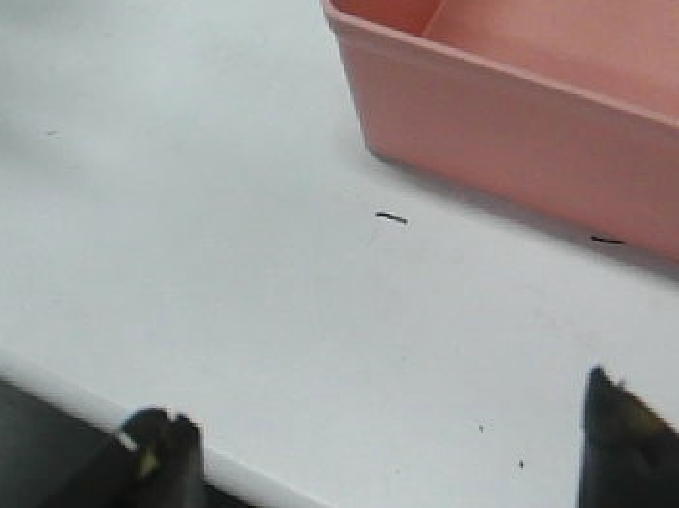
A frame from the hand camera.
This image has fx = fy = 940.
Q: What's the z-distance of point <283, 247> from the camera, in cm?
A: Depth: 43.7cm.
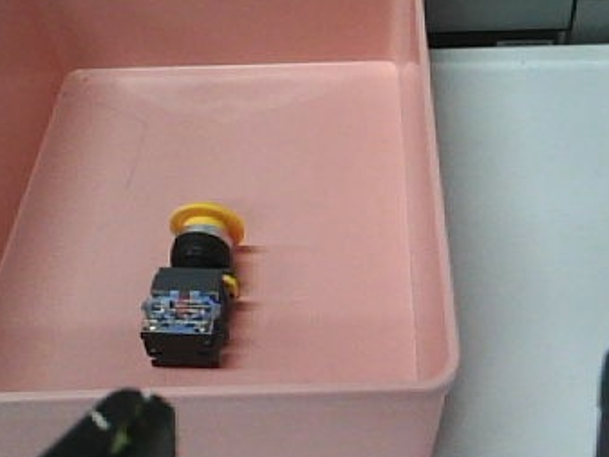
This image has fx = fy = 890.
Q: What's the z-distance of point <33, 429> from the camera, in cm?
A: Depth: 33.1cm.
